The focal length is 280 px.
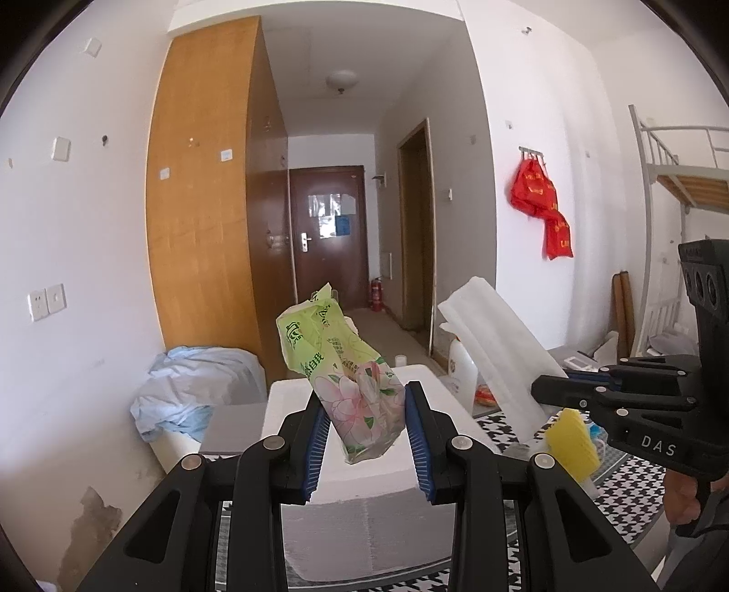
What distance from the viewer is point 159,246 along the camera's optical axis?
1.136 meters

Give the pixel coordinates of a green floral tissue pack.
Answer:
(346, 369)

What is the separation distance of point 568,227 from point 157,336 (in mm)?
2456

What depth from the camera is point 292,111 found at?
2464 millimetres

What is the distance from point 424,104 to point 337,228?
2.185 meters

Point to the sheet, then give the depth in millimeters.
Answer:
(497,351), 173 millimeters

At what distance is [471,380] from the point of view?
42.1cm

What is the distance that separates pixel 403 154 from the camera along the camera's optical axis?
8.288 feet

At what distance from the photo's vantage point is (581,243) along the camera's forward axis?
1.485 metres

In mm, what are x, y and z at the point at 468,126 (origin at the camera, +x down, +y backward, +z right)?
(-1180, -1365, 631)

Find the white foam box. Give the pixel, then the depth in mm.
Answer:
(365, 483), 162 mm

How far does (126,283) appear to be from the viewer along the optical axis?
0.937 meters

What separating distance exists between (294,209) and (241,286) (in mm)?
2641

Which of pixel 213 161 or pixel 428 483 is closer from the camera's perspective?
pixel 428 483

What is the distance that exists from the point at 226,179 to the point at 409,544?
1.471 metres

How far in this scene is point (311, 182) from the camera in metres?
3.494

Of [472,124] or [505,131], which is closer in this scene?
[505,131]

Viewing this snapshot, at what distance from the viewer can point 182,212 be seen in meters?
1.121

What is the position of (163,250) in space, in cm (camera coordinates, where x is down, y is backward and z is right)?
(-34.7, -114.8, -105.5)

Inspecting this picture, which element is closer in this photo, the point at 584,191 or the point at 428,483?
the point at 428,483
